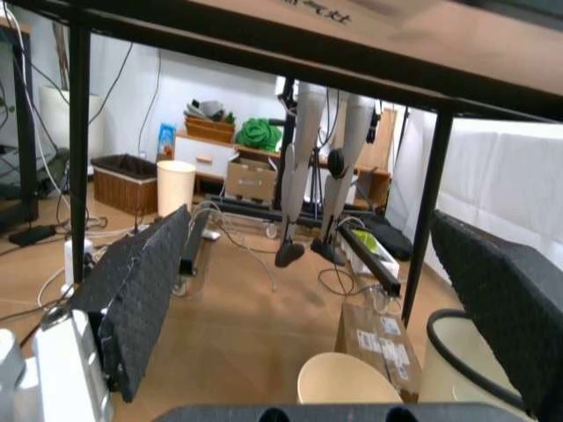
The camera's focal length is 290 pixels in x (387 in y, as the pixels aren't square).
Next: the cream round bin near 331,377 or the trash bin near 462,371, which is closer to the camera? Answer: trash bin
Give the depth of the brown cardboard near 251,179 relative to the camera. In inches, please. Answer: 85.1
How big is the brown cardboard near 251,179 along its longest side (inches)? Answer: 14.3
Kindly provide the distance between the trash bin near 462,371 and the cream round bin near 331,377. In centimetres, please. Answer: 33.8
